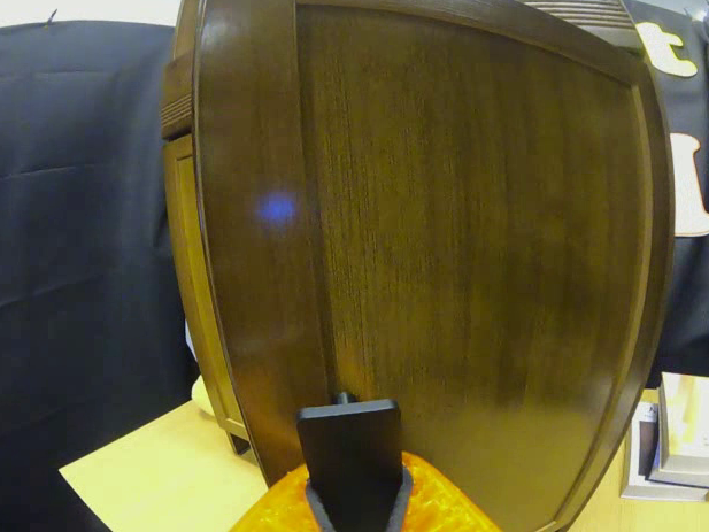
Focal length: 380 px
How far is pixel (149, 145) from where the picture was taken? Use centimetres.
About 102.5 centimetres
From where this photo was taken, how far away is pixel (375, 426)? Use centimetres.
About 10.3 centimetres
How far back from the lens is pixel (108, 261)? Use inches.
About 37.0 inches
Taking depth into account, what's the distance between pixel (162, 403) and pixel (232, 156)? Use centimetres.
About 120.4 centimetres
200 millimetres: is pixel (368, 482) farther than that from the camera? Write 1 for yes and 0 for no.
0
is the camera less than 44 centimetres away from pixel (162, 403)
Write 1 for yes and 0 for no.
0
